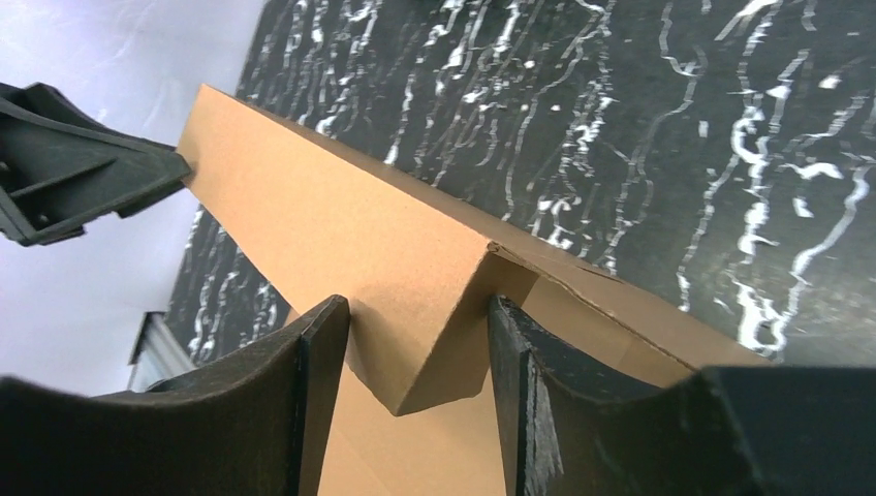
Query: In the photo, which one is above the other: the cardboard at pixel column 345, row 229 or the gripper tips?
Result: the cardboard at pixel column 345, row 229
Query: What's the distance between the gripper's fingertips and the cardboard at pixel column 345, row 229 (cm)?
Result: 3.8 cm
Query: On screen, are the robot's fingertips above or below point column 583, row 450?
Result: above
